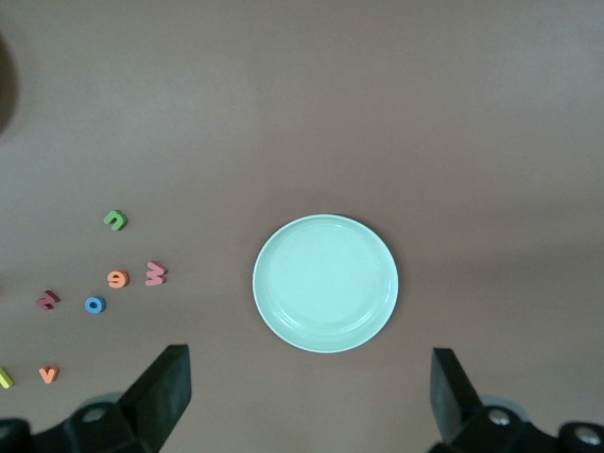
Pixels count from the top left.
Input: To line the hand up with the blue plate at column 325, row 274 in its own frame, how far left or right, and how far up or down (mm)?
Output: 8 millimetres to the left / 81 millimetres down
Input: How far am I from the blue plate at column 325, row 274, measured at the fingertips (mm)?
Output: approx. 412 millimetres
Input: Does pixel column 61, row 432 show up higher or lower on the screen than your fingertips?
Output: lower
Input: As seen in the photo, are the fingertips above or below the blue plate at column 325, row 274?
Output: below
